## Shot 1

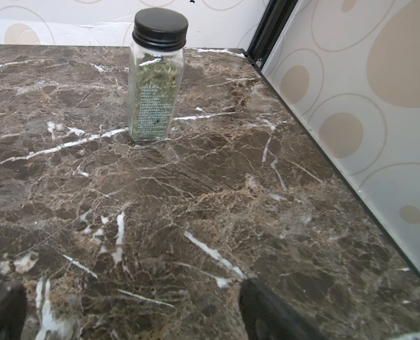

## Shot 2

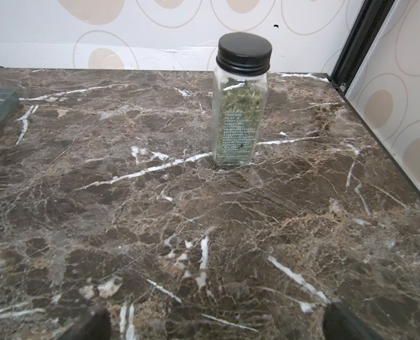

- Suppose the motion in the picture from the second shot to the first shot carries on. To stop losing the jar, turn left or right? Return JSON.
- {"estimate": "left"}
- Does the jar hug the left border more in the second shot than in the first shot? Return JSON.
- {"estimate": "no"}
